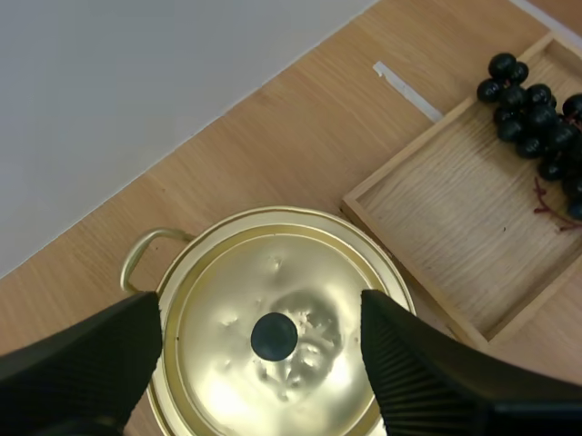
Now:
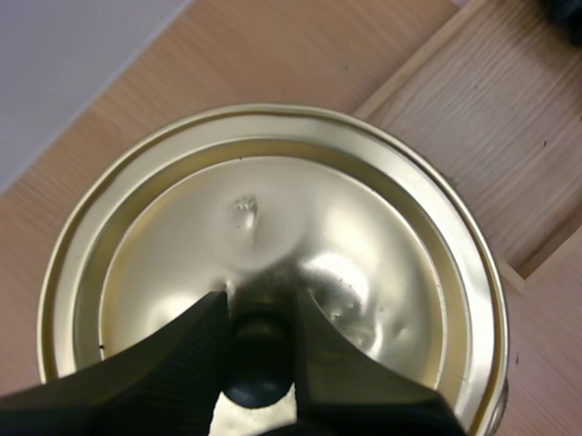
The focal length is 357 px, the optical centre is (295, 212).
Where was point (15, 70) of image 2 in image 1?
[96, 143]
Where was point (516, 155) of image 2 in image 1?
[480, 237]
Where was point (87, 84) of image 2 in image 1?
[147, 156]
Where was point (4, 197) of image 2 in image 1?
[64, 236]
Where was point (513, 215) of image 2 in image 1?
[479, 286]
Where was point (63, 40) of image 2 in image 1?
[135, 124]
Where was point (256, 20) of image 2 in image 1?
[280, 121]
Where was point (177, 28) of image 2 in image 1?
[221, 122]
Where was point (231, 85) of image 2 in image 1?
[256, 166]
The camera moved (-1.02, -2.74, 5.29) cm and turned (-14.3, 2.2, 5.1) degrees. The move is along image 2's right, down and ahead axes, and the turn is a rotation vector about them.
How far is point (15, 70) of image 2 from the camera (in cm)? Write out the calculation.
Same point in image 1: (96, 143)
Lens distortion: small
With the camera's turn undone = (96, 143) rotated by (14.3, -2.2, -5.1) degrees = (51, 62)
Parallax in x = 51 − 15 = 36 px
Pixels from centre = 51 − 295 = -244 px
Depth = (focal length × move right − pixels from centre × move ahead) ÷ parallax = (357 × (-1.02) − (-244) × 5.29) ÷ 36 = (-364.14 − (-1290.76)) ÷ 36 = 926.62 ÷ 36 = 25.7 cm
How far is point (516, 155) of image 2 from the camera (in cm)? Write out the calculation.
Same point in image 1: (480, 237)
Lens distortion: small
With the camera's turn undone = (480, 237) rotated by (14.3, -2.2, -5.1) degrees = (464, 132)
Parallax in x = 464 − 516 = -52 px
Pixels from centre = 464 − 295 = 169 px
Depth = (focal length × move right − pixels from centre × move ahead) ÷ parallax = (357 × (-1.02) − 169 × 5.29) ÷ (-52) = (-364.14 − 894.01) ÷ (-52) = -1258.15 ÷ (-52) = 24.2 cm
